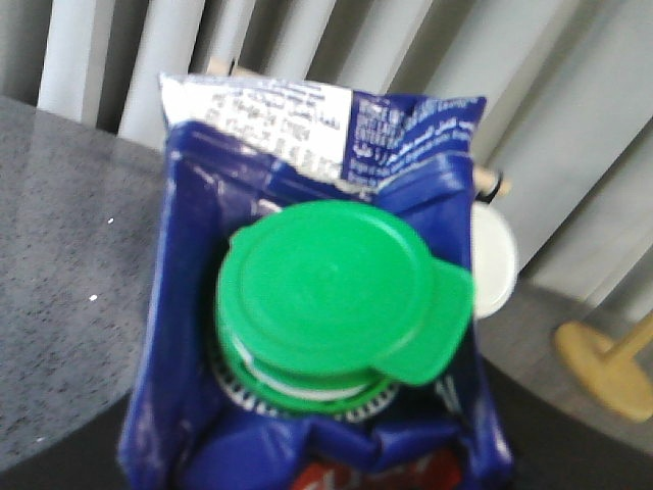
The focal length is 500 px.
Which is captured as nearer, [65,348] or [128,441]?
[128,441]

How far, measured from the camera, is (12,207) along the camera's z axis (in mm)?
401

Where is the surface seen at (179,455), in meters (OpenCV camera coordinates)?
(-0.020, 0.032, 0.069)

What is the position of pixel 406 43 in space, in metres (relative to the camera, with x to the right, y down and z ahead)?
(0.079, -0.179, 0.503)

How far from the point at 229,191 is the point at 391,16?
0.462 meters

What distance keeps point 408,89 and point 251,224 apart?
1.681 ft

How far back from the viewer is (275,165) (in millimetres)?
86

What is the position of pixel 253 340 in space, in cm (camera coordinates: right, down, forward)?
(-1.0, 1.6, 6.7)

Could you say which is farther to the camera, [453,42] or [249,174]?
[453,42]

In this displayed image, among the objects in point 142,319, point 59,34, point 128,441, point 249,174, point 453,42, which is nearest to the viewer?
point 128,441

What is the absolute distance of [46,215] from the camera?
409 mm

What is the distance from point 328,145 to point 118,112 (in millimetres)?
531

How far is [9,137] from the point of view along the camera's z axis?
0.469 metres

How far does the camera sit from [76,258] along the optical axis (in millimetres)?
386

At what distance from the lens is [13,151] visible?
456 mm

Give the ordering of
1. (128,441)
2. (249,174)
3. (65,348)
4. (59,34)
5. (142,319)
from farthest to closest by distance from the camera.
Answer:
1. (59,34)
2. (142,319)
3. (65,348)
4. (249,174)
5. (128,441)

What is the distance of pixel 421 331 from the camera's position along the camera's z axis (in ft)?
0.225

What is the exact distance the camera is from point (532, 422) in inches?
2.94

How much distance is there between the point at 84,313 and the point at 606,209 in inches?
23.72

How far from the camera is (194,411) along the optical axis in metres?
0.071

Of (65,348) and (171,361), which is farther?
(65,348)

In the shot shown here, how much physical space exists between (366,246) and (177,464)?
0.131ft

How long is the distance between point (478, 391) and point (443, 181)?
0.107ft
